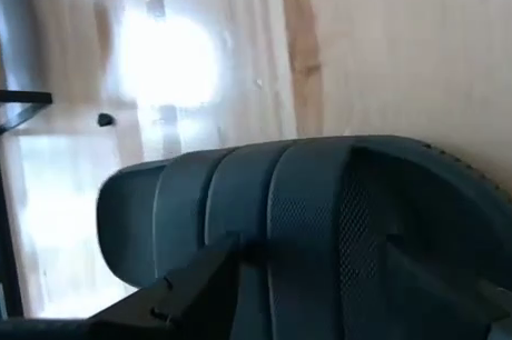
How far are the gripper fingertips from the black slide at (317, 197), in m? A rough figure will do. 0.02 meters
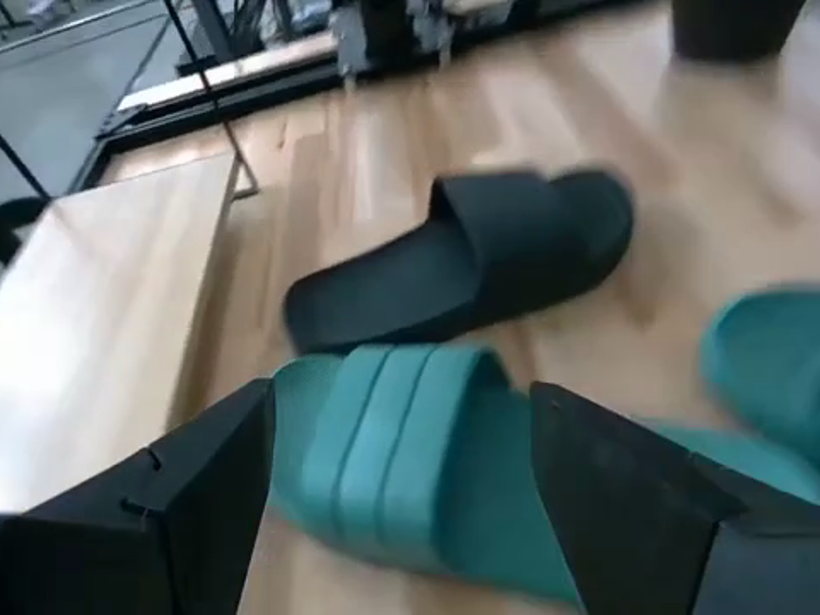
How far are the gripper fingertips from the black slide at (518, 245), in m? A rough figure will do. 0.23 meters
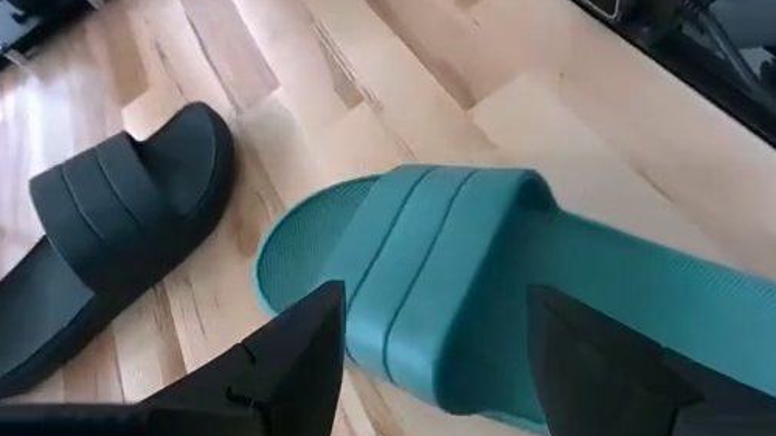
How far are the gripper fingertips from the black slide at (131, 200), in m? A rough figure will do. 0.26 meters
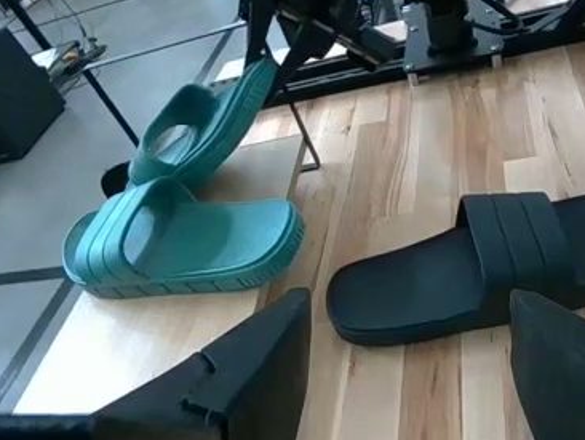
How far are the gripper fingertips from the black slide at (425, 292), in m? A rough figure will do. 0.30 meters
